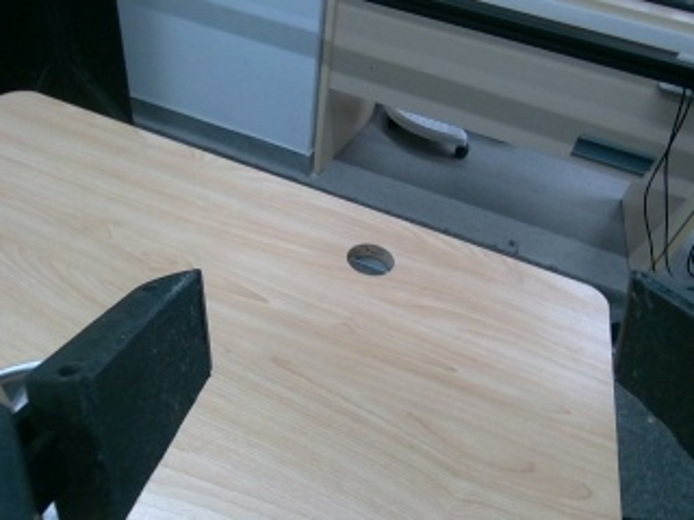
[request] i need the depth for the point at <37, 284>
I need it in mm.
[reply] About 414 millimetres from the camera.
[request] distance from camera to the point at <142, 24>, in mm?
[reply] The camera is 1614 millimetres from the point at <142, 24>.
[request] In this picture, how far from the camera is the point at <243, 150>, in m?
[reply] 1.76 metres from the camera.
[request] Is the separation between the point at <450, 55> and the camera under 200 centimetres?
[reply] Yep
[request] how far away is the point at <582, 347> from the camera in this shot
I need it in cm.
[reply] That's 43 centimetres.
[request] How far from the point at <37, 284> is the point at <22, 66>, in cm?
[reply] 153 centimetres
